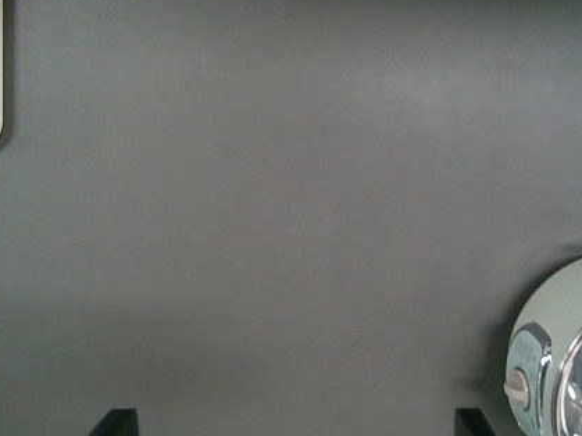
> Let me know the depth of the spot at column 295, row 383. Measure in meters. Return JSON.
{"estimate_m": 0.615}
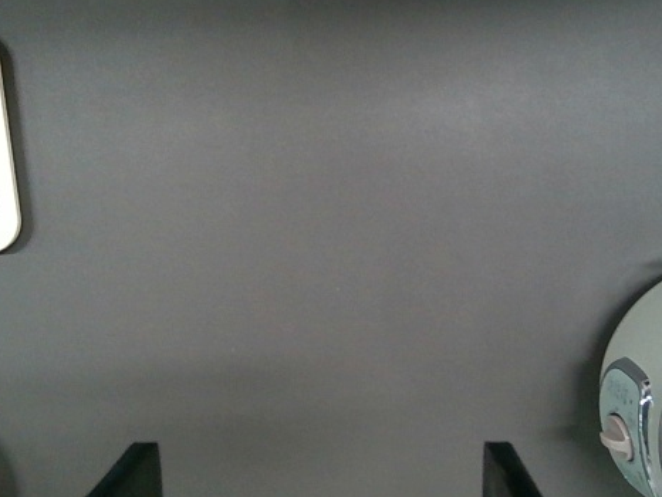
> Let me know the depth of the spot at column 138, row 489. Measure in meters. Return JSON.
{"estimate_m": 0.137}
